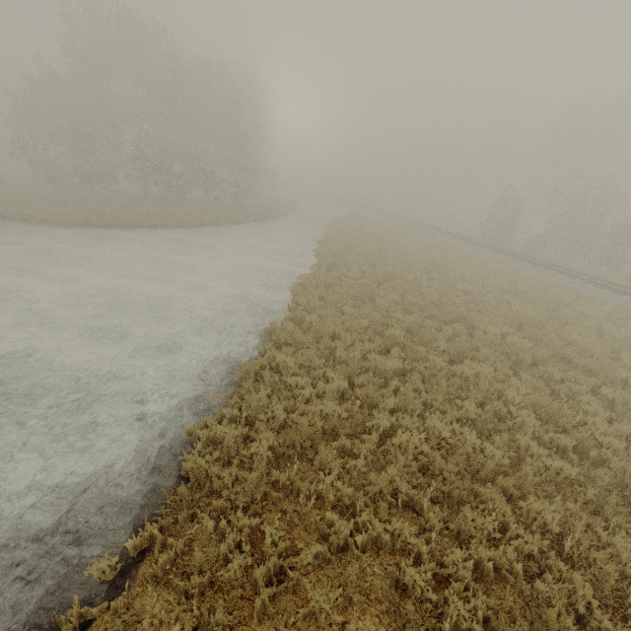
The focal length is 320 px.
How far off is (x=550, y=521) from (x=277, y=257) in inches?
712

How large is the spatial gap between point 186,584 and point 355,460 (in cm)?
291

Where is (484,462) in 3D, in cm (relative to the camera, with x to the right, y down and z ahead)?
(314, 274, 586)

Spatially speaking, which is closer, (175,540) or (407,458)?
(175,540)

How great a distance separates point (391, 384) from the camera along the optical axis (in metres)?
8.09

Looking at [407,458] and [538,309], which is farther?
[538,309]

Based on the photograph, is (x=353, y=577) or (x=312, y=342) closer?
(x=353, y=577)

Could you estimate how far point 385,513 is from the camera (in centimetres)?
481

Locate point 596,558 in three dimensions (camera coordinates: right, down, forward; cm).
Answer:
(400, 345, 448)

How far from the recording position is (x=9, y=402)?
6785 millimetres

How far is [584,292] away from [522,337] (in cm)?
1030

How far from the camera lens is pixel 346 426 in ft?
21.2

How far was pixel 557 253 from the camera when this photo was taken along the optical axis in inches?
1228

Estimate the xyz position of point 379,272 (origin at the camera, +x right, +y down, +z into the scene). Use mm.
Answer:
(3319, -2239, 16469)

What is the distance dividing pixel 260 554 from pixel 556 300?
58.6 feet

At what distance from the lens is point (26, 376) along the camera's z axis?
25.0ft

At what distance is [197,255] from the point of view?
1886 cm

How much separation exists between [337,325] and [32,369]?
853cm

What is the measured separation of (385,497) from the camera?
520cm

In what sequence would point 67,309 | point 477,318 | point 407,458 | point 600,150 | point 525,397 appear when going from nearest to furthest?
point 407,458
point 525,397
point 67,309
point 477,318
point 600,150

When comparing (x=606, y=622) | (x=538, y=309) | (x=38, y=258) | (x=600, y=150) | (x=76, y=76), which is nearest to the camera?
(x=606, y=622)

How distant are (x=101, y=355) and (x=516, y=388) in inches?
439

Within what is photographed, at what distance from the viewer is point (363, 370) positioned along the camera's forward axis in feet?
26.2
